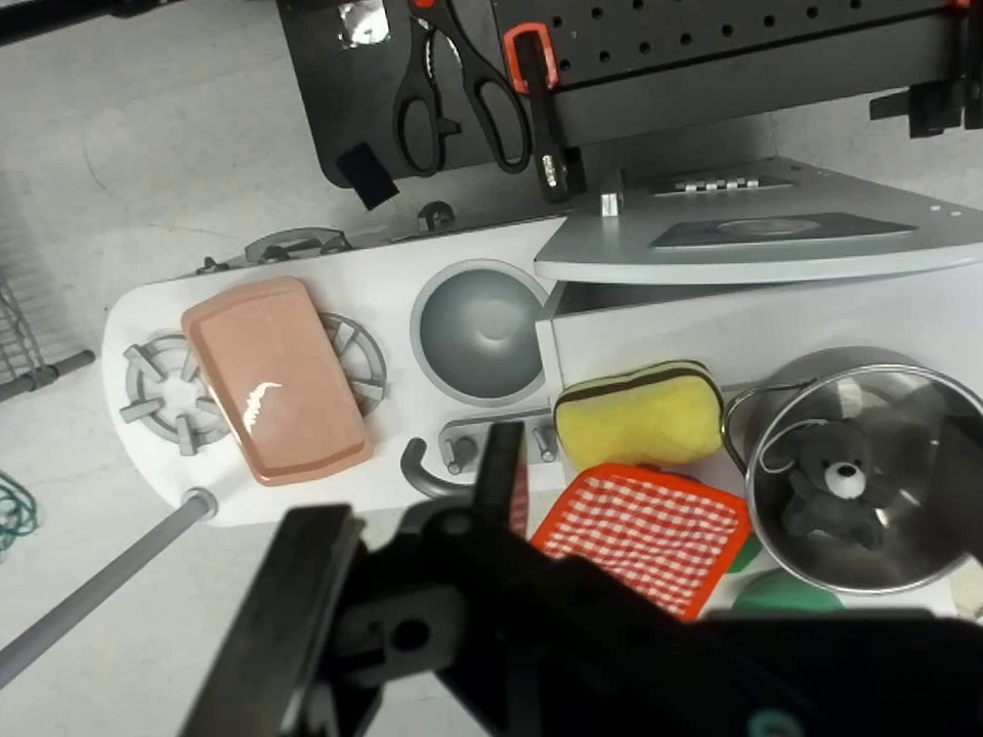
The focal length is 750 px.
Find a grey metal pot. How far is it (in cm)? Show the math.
Pixel: (907, 392)
Edges: (819, 586), (879, 348)
Size in pixels = sqrt((879 - 819)^2 + (586 - 348)^2) = 245 px
Physical size ≈ 12.4 cm
Depth = focal length * physical size / size in pixels = 750 * 12.4 / 245 = 38.0 cm
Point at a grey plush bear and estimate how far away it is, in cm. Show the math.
Pixel: (834, 505)
Edges: (833, 421), (839, 538)
Size in pixels = sqrt((839 - 833)^2 + (538 - 421)^2) = 117 px
Physical size ≈ 6.2 cm
Depth = focal length * physical size / size in pixels = 750 * 6.2 / 117 = 39.7 cm
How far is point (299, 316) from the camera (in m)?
0.81
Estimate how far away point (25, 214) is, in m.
1.32
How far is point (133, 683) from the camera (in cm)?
163.8
